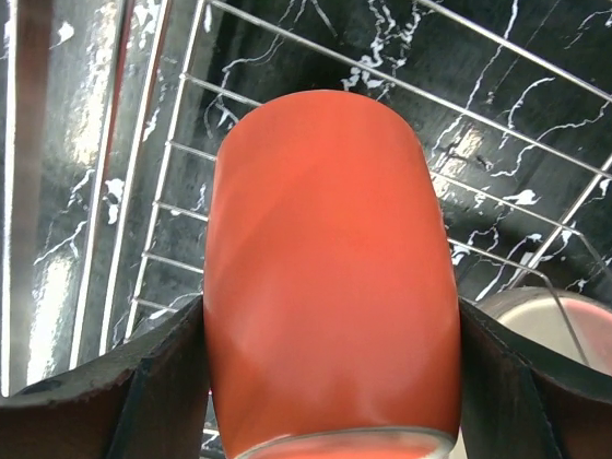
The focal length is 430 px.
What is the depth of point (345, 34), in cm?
18.8
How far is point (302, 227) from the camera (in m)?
0.107
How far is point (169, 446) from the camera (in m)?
0.094
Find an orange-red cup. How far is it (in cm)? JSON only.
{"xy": [331, 317], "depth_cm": 9.7}
